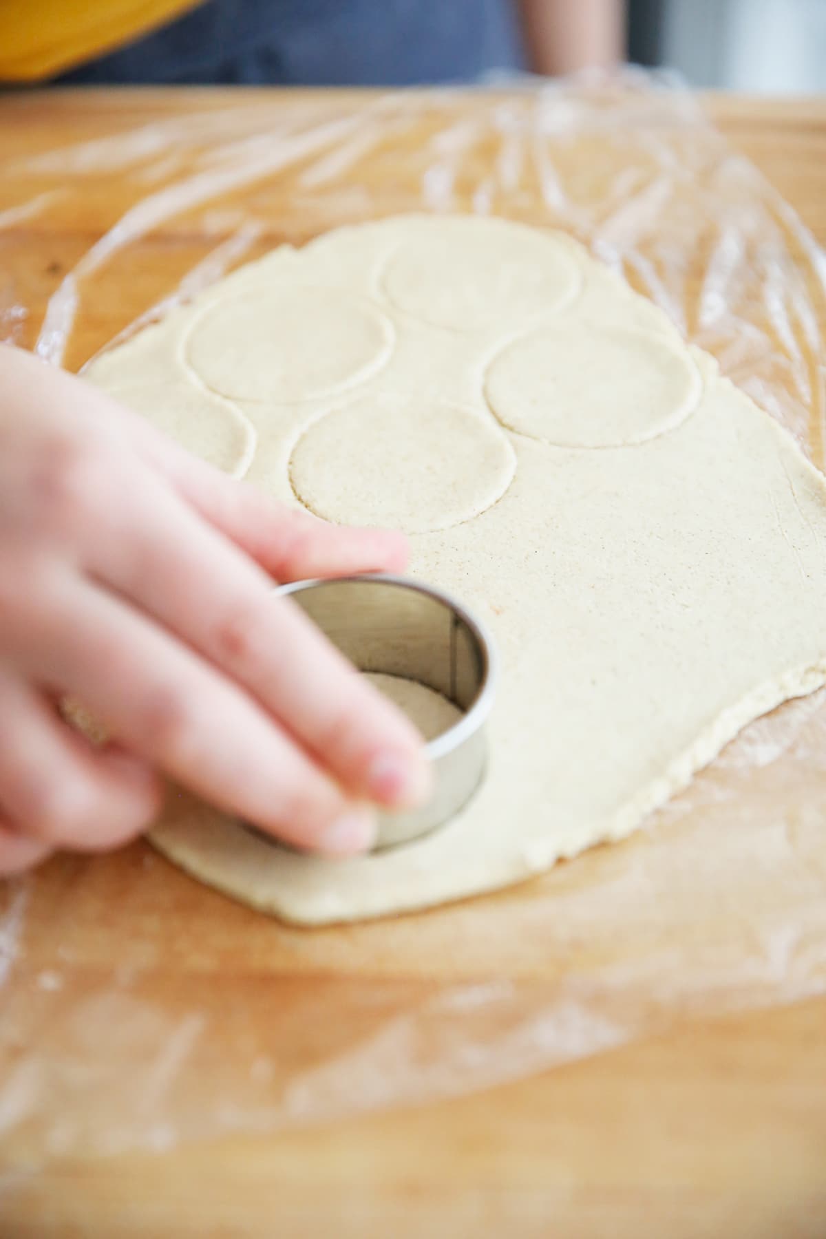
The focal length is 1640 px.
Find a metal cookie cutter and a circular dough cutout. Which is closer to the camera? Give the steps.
Metal cookie cutter: pixel (421, 657), depth ≈ 41.3 cm
Circular dough cutout: pixel (401, 464), depth ≈ 49.2 cm
Comparison: 41.3 < 49.2
Closer: metal cookie cutter
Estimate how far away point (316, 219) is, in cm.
64.1
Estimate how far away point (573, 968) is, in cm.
37.0
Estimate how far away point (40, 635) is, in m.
0.346
